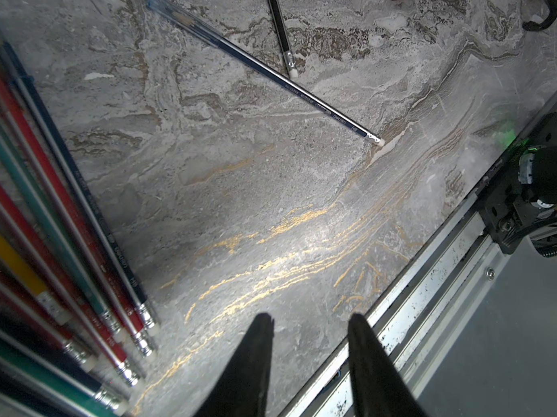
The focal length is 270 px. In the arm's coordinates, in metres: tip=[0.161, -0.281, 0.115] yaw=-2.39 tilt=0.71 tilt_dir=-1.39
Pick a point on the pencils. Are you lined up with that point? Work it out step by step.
Pencils: pixel (27, 219)
Where the gripper would land if lowered straight down: (248, 273)
Offset right in the picture ≈ -0.117 m
Offset up in the picture ≈ 0.037 m
Picture right, in the arm's axes = (cos(yaw), sin(yaw)) = (cos(-2.39), sin(-2.39)) = (-0.731, -0.683)
Picture up, in the arm's axes = (-sin(yaw), cos(yaw)) = (0.683, -0.731)
Move = offset right × picture right + offset up × picture up = -0.117 × (-0.731, -0.683) + 0.037 × (0.683, -0.731) = (0.111, 0.053) m
Goal = tip + move = (0.161, -0.281) + (0.111, 0.053) = (0.272, -0.228) m
Distance to move = √(0.111² + 0.053²) = 0.123 m
Lined up (within 0.02 m)? 0.123 ≥ 0.02, so no
